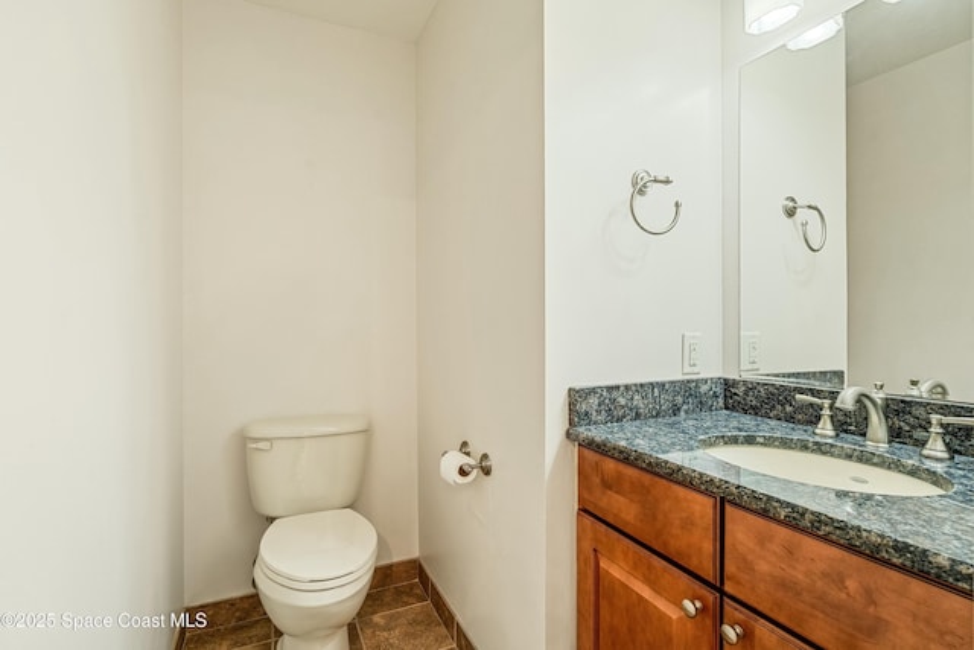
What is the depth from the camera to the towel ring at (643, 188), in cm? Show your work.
Edge pixels: (648, 170), (648, 235)
Actual size across the view ~ 18.5 cm
Size in pixels = 235 - 170 = 65 px
Focal length ~ 470 px
Depth = focal length * actual size / size in pixels = 470 * 18.5 / 65 = 133.8 cm
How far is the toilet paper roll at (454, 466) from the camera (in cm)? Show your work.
Edge pixels: (439, 468), (477, 468)
Actual size across the view ~ 12.8 cm
Size in pixels = 477 - 439 = 38 px
Depth = focal length * actual size / size in pixels = 470 * 12.8 / 38 = 158.3 cm
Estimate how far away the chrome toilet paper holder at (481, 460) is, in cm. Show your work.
Edge pixels: (465, 440), (465, 476)
Actual size across the view ~ 11.8 cm
Size in pixels = 476 - 440 = 36 px
Depth = focal length * actual size / size in pixels = 470 * 11.8 / 36 = 154.1 cm
